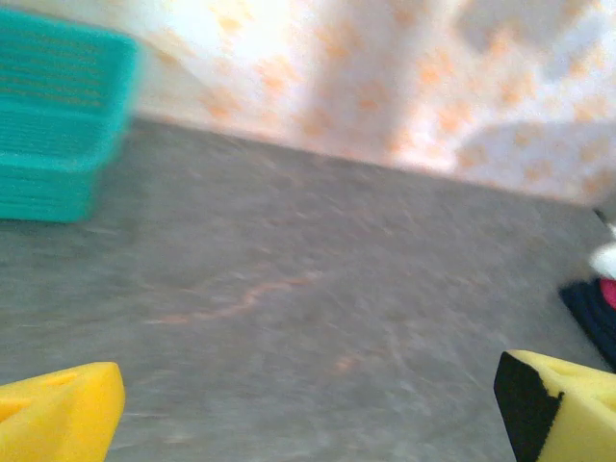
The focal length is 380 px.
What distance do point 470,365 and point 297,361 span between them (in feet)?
0.63

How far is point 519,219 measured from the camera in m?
0.62

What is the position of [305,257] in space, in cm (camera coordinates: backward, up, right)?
(-44.3, -3.0, 0.3)

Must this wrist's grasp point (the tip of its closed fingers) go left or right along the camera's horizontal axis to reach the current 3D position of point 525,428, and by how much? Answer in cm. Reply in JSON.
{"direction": "right", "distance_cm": 4.8}

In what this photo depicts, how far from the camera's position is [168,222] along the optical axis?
0.42 m

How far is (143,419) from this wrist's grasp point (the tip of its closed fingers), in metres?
0.25

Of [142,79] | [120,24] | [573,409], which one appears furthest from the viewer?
[142,79]

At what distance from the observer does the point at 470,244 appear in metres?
0.54

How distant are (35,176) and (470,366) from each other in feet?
1.47

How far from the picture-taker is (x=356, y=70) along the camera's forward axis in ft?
1.73

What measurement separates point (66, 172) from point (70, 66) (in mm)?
241

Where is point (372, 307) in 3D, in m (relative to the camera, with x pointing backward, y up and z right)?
(-0.419, -0.084, 0.077)

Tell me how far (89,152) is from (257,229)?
22.3cm

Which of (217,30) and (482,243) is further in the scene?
(482,243)

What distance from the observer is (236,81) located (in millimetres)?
525

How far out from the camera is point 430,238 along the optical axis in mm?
529

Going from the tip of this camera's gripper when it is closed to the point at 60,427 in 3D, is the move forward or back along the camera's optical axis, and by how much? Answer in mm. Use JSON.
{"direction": "back", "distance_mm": 21}

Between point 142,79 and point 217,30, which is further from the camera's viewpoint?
point 142,79

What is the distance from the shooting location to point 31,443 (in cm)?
6.5

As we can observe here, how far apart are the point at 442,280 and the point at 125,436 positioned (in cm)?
37.7

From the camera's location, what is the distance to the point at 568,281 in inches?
21.57

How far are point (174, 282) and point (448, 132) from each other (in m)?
0.48

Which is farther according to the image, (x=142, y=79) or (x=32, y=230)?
(x=142, y=79)

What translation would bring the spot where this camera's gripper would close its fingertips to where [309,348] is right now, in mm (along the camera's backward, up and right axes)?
(-272, -78, 5)

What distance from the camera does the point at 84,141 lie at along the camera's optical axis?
1.511 feet

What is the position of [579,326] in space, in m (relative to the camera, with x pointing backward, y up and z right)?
(-0.489, -0.124, 0.361)

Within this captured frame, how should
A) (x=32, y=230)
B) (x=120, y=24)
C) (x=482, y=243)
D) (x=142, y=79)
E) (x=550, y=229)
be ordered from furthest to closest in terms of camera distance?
(x=550, y=229), (x=482, y=243), (x=142, y=79), (x=120, y=24), (x=32, y=230)
